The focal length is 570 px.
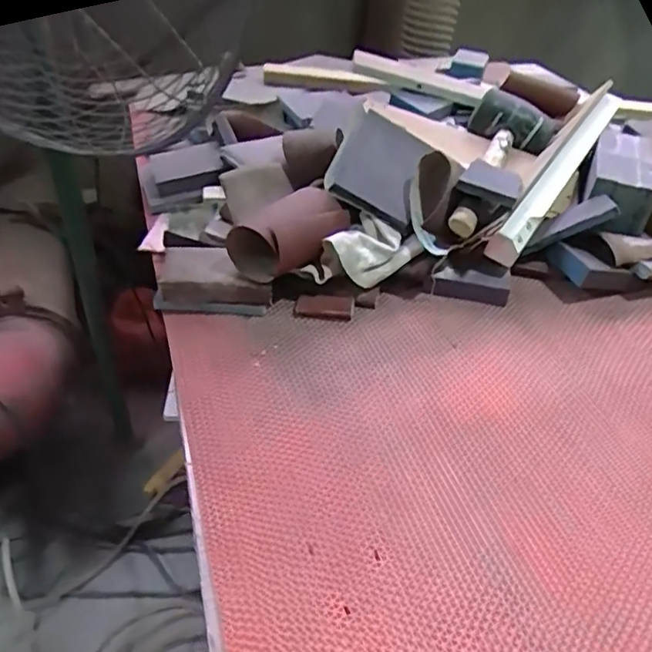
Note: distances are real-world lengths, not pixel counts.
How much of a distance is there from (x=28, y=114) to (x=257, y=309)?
370mm

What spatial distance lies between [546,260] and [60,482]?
1.144 metres

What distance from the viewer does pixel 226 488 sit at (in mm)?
455

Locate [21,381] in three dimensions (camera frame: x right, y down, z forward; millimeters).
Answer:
(-634, 115, 1185)

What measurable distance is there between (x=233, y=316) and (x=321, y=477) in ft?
0.714

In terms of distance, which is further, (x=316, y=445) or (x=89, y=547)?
(x=89, y=547)

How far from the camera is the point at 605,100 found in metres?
0.841

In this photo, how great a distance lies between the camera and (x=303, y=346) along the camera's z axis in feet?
1.891

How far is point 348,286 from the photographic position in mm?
628

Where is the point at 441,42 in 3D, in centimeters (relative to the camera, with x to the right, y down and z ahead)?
(28.1, -68.7, 137.5)

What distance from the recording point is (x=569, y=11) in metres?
1.632

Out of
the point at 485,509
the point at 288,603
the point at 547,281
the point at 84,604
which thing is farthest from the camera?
the point at 84,604

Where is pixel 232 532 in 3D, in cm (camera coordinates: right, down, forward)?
(-7.1, 15.5, 42.9)

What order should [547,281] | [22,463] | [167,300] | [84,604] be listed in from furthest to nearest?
[22,463]
[84,604]
[547,281]
[167,300]

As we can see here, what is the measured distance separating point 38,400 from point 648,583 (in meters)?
1.184

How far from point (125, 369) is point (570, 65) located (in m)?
1.622

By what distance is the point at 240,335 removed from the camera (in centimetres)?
59.1

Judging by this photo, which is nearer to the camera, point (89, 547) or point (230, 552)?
point (230, 552)

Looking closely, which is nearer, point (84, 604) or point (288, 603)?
point (288, 603)

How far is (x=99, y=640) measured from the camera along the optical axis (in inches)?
38.85

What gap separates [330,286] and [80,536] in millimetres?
852

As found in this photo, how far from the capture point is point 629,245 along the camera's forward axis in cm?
65.5

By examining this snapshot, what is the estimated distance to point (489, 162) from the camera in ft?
2.373
